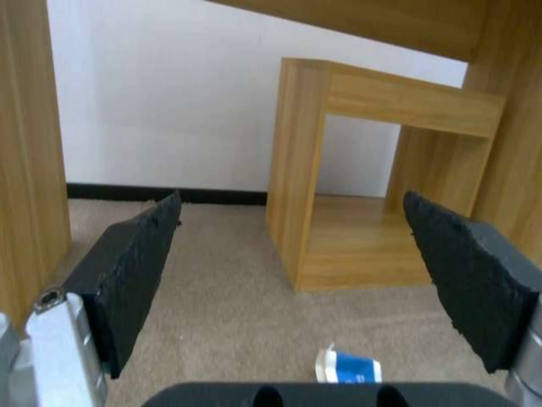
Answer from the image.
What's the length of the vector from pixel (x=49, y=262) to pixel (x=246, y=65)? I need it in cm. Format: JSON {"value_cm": 77.3}
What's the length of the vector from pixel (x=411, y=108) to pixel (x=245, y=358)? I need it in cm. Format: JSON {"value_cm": 62.0}
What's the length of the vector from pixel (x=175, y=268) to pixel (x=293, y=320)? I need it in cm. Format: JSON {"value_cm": 35.3}
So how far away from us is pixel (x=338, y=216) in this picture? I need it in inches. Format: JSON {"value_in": 39.6}
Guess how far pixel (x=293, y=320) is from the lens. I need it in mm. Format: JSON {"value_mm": 689}
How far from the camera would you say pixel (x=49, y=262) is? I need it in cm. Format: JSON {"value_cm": 66.3}
